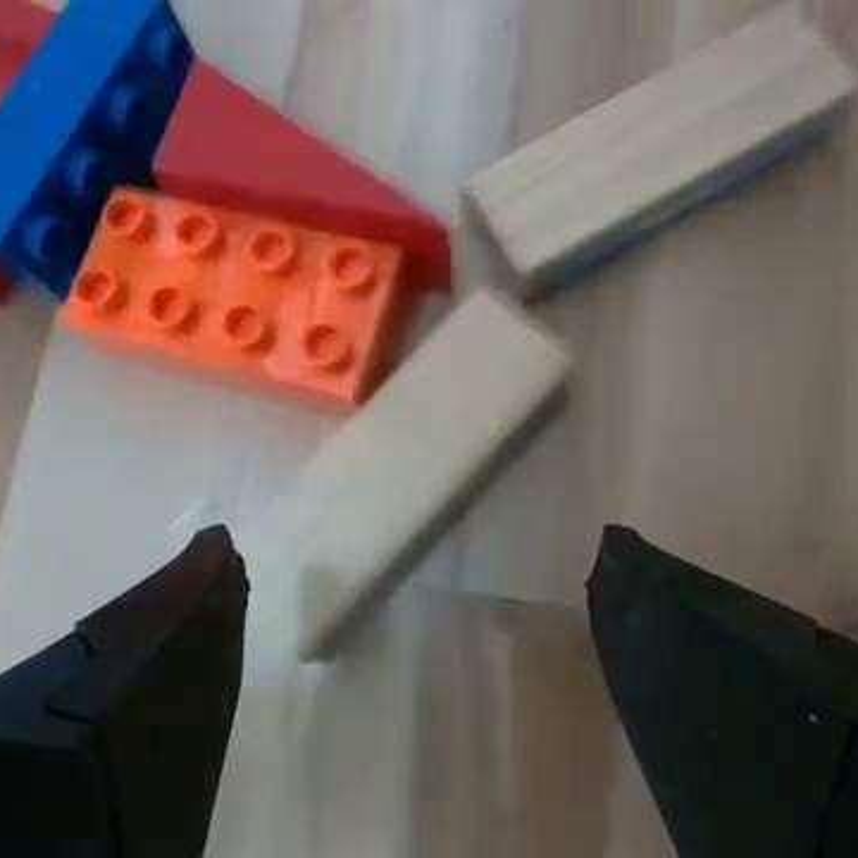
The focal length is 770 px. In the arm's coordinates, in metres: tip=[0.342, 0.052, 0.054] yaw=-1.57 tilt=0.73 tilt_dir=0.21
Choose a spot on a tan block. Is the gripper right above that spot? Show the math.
Tan block: at (423, 465)
Going straight down, the gripper lands at: (436, 611)
Offset right in the image ≈ 0.000 m
Offset up in the image ≈ 0.024 m
Image right, in the arm's axes = (cos(yaw), sin(yaw)) = (cos(-1.57), sin(-1.57)) = (0.001, -1.000)
Image up, in the arm's axes = (-sin(yaw), cos(yaw)) = (1.000, 0.001)
Move = offset right · image right + offset up · image up = 0.000 · (0.001, -1.000) + 0.024 · (1.000, 0.001) = (0.024, 0.000) m
Target = tip + move = (0.342, 0.052) + (0.024, 0.000) = (0.366, 0.052) m
Length of the move = √(0.024² + 0.000²) = 0.024 m
Lined up (within 0.02 m)? 0.024 ≥ 0.02, so no
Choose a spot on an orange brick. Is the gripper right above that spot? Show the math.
Orange brick: at (241, 270)
Going straight down, the gripper lands at: (436, 611)
Offset right in the image ≈ -0.032 m
Offset up in the image ≈ 0.062 m
Image right, in the arm's axes = (cos(yaw), sin(yaw)) = (cos(-1.57), sin(-1.57)) = (0.001, -1.000)
Image up, in the arm's axes = (-sin(yaw), cos(yaw)) = (1.000, 0.001)
Move = offset right · image right + offset up · image up = -0.032 · (0.001, -1.000) + 0.062 · (1.000, 0.001) = (0.062, 0.032) m
Target = tip + move = (0.342, 0.052) + (0.062, 0.032) = (0.404, 0.084) m
Length of the move = √(0.062² + 0.032²) = 0.070 m
Lined up (within 0.02 m)? 0.070 ≥ 0.02, so no
